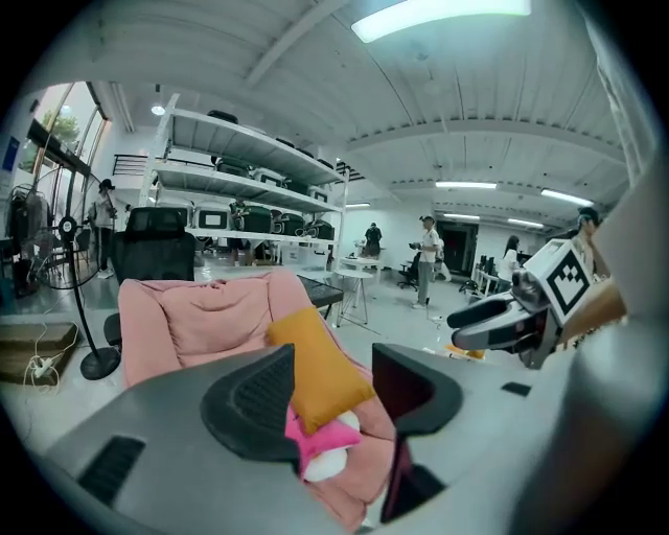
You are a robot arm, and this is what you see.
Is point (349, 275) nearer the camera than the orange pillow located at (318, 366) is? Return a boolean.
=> false
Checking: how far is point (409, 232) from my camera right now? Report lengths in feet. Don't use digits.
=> sixteen feet
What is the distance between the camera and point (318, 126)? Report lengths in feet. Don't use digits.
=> seven feet
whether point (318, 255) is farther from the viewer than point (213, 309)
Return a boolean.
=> true
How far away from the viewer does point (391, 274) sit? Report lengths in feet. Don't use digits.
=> seventeen feet
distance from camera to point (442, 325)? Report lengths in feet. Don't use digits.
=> seven feet
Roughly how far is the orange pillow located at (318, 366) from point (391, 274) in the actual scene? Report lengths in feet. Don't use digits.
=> seventeen feet
